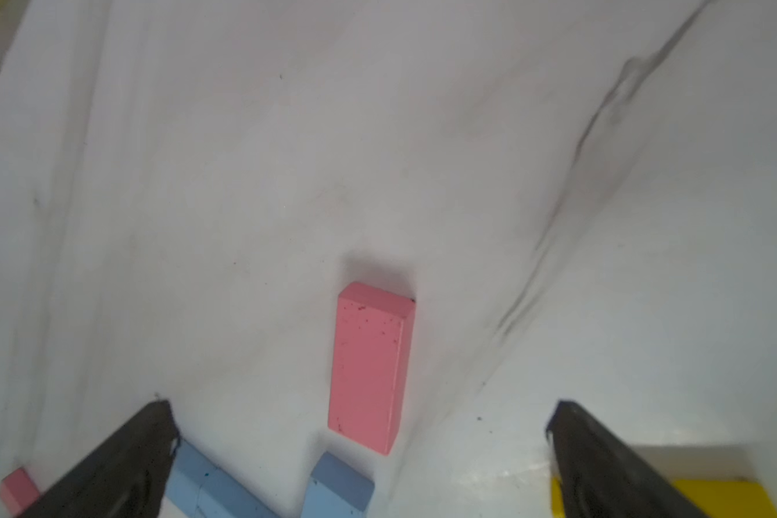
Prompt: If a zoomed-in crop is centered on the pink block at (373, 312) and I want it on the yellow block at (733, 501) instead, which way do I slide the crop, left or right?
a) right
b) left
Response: a

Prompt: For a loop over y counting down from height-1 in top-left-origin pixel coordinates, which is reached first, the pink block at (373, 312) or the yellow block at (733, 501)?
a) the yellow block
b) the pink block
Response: a

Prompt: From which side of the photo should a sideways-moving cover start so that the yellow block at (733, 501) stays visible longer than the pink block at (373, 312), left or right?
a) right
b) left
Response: b

